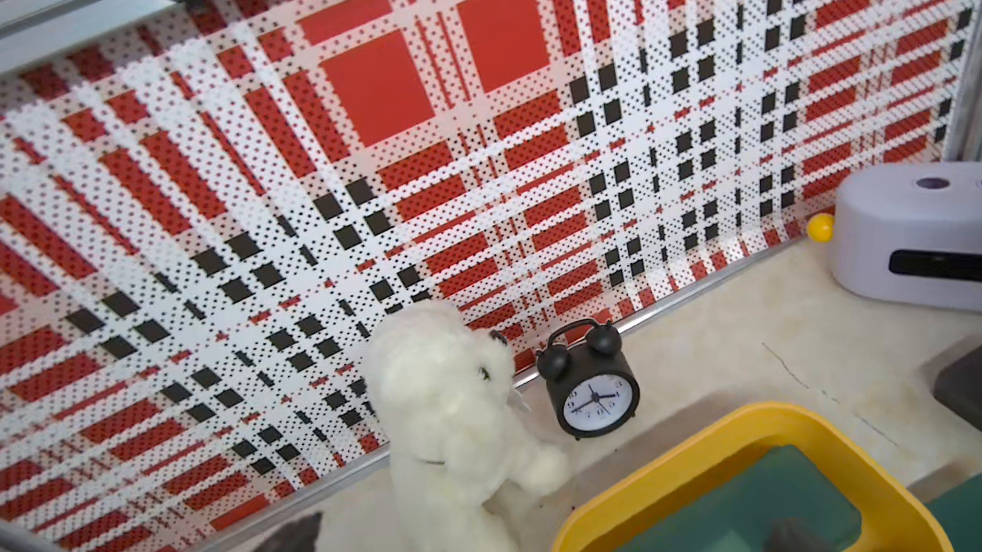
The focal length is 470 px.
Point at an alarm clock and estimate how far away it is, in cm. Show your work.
Location: (587, 370)
Opposite edges: (548, 393), (627, 364)
Apparent size = √((627 - 548)² + (393 - 364)²) = 84 px
Real size ≈ 8.1 cm
Distance from the camera = focal length · real size / apparent size = 470 · 8.1 / 84 = 45.3 cm
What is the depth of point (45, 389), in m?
0.414
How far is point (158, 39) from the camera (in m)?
0.321
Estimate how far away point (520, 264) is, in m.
0.540
